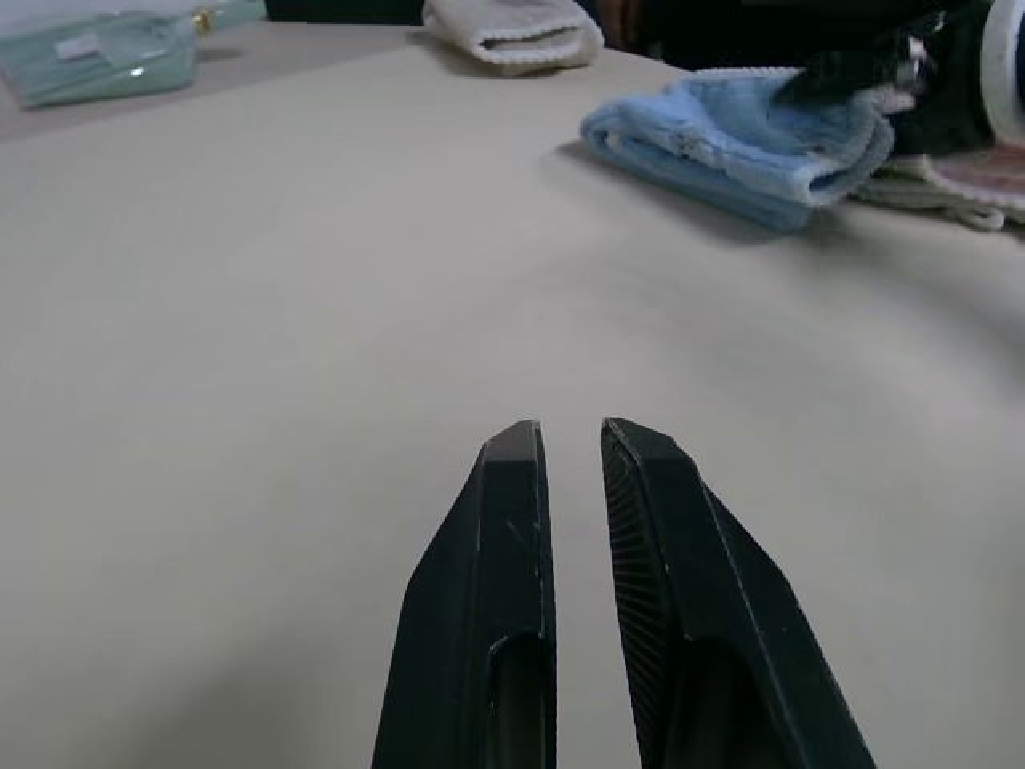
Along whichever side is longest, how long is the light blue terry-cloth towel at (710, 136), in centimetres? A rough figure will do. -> It comes to about 15 cm.
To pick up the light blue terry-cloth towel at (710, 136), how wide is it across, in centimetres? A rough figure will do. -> That'd be about 8 cm.
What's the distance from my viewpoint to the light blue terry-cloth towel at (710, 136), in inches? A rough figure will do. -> Around 13 in.
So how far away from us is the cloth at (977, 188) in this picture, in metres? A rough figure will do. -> Maybe 0.37 m.
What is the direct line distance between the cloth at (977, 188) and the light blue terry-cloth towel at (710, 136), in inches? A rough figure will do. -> They're about 7 in apart.
